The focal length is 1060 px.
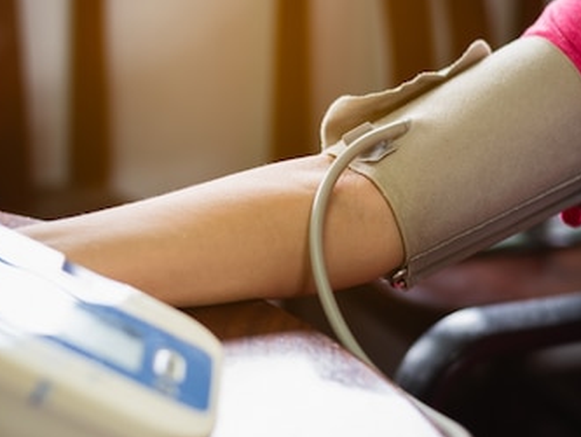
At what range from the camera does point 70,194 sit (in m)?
2.01

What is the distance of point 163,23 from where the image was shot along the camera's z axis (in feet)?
6.72

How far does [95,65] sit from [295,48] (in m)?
0.39

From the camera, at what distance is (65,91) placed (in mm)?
2001

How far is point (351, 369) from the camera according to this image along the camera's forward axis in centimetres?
62

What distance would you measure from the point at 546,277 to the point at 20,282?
1.46 m

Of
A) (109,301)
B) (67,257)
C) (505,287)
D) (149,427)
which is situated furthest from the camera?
(505,287)

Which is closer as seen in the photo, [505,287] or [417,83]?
[417,83]

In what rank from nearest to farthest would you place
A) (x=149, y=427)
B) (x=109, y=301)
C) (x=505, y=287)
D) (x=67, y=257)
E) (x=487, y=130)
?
1. (x=149, y=427)
2. (x=109, y=301)
3. (x=67, y=257)
4. (x=487, y=130)
5. (x=505, y=287)

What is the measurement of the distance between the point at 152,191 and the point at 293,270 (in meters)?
1.42

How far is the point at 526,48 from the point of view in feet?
2.77

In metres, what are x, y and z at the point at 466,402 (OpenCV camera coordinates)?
(0.34, 0.36, 2.08)

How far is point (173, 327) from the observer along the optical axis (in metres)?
0.53

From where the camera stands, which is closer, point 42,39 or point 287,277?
point 287,277

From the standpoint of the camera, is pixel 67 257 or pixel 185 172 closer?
pixel 67 257

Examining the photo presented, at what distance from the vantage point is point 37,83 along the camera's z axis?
1.98 meters

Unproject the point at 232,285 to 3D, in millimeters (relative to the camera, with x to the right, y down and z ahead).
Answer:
(-38, 45, 699)

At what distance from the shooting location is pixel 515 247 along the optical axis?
196 cm

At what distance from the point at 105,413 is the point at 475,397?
1.74 meters

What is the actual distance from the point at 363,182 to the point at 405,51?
55.8 inches

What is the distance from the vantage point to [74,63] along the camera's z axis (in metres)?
1.96

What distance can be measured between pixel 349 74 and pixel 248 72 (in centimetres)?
22

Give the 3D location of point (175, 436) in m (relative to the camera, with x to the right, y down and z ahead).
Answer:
(-0.05, 0.09, 0.45)
